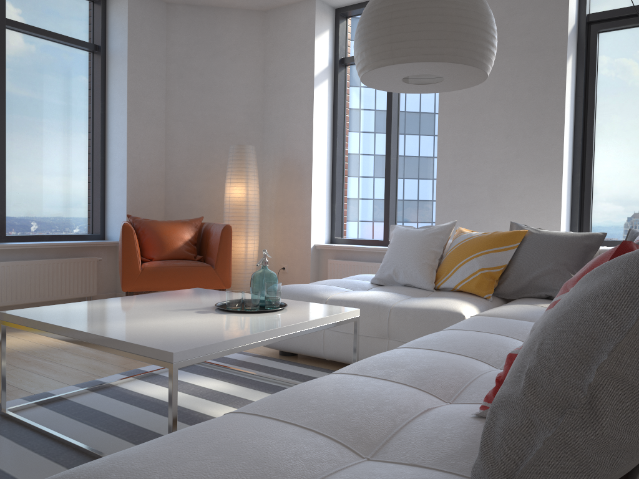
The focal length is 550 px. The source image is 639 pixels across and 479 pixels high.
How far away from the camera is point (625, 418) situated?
0.68m

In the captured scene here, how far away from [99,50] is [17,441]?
14.3ft

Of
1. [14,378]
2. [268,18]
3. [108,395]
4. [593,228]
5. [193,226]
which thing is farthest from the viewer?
[268,18]

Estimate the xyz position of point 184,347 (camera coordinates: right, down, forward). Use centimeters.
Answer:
(-42, 34, 174)

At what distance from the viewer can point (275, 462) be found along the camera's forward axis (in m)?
0.96

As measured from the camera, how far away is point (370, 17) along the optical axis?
7.21 feet

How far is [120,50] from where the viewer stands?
529 cm

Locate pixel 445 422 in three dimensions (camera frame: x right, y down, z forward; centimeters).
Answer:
(27, 39, 118)

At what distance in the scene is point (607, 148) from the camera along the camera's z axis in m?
4.35

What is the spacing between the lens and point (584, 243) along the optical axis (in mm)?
3092

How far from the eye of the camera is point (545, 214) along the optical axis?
418 cm

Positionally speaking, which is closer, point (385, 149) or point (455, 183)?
point (455, 183)

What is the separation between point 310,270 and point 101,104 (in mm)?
2607

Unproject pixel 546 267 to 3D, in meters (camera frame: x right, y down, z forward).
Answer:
(1.25, 0.15, 3.06)

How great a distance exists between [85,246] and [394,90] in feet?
11.7

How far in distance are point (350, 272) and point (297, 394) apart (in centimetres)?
392

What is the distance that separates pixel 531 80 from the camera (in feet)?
13.9

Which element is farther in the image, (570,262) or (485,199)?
(485,199)

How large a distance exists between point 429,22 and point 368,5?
32 centimetres

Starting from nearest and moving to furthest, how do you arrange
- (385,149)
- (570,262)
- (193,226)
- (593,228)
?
(570,262), (593,228), (193,226), (385,149)

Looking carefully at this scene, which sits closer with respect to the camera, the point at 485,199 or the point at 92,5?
the point at 485,199

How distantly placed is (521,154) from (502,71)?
2.24 feet

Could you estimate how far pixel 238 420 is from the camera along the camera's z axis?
1.19 m
